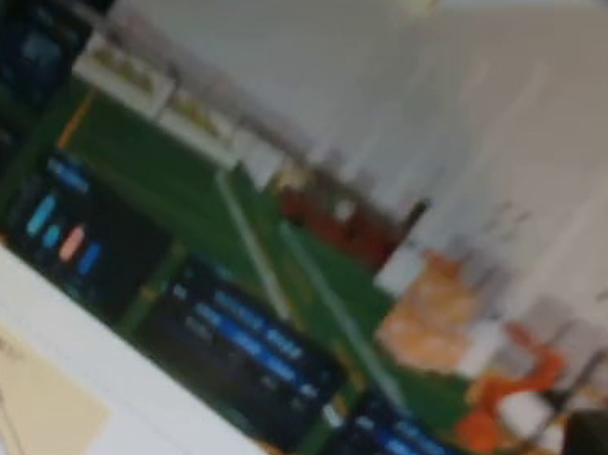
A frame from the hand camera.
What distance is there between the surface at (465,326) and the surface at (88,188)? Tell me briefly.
I get 66 millimetres.
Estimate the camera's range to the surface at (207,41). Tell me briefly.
Estimated at 165 millimetres.
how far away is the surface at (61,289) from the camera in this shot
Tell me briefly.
It's roughly 166 millimetres from the lens.
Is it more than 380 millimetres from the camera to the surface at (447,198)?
no
